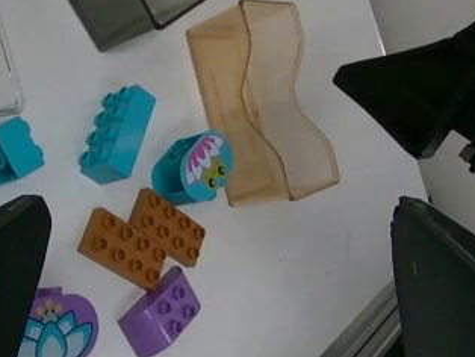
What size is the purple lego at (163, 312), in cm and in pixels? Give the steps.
Real size ≈ 5.5 cm
Edge pixels: (130, 345), (190, 287)
Apparent size = sqrt((190 - 130)^2 + (345 - 287)^2) = 83 px
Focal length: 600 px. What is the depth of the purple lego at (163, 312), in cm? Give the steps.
Distance from the camera = focal length * real size / apparent size = 600 * 5.5 / 83 = 39.8 cm
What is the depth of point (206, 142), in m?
0.442
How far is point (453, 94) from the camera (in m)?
0.316
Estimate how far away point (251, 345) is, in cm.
48.0
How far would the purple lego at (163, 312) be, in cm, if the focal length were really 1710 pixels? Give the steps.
Distance from the camera = focal length * real size / apparent size = 1710 * 5.5 / 83 = 113.3 cm
